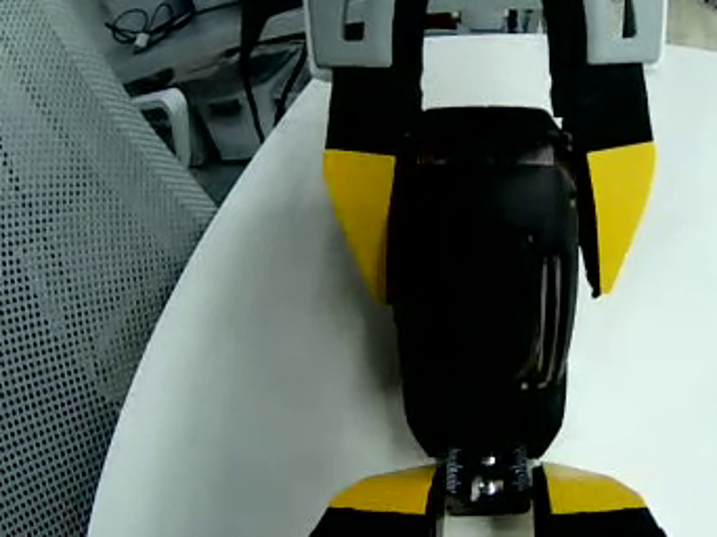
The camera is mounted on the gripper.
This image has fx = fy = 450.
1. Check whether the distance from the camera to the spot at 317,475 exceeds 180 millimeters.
no
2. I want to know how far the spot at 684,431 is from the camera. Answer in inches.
roughly 4.3 inches
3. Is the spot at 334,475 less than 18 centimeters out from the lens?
yes
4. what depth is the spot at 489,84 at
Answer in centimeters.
roughly 30.5 centimeters
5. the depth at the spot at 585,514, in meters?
roughly 0.072 meters
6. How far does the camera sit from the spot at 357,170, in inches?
roughly 4.6 inches
